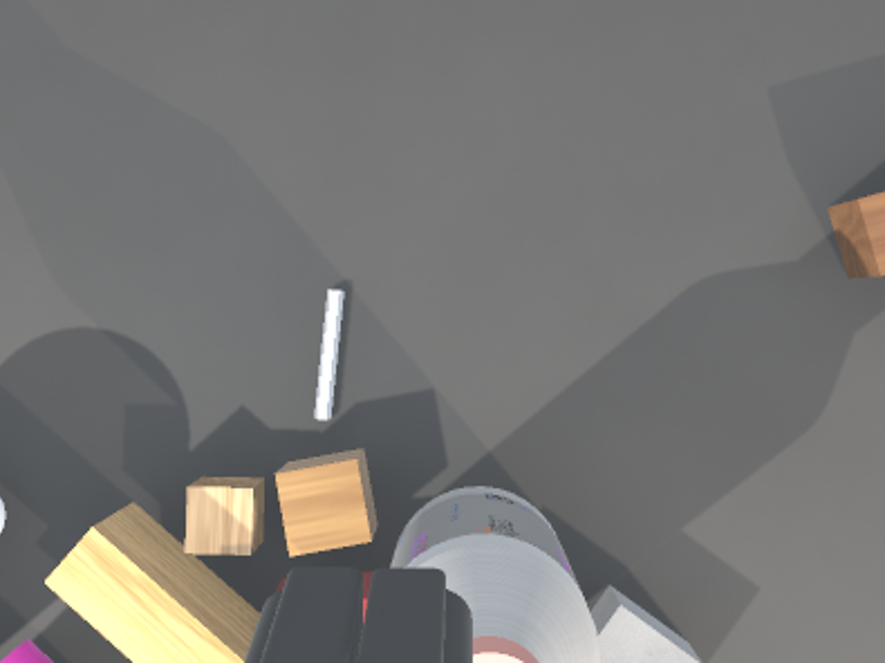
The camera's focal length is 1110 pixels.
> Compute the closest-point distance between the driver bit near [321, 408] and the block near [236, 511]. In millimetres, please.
28mm
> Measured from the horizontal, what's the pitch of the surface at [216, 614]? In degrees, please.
90 degrees
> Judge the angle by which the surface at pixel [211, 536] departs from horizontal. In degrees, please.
0 degrees
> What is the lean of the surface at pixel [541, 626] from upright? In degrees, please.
33 degrees
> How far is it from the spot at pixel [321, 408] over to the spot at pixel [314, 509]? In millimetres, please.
38mm
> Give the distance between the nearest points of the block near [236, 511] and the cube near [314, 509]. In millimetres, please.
9mm
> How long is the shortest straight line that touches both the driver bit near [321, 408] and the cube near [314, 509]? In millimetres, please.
12mm
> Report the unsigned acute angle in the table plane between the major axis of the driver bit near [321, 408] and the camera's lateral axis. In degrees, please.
84 degrees
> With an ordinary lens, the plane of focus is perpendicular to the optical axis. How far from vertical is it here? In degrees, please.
88 degrees
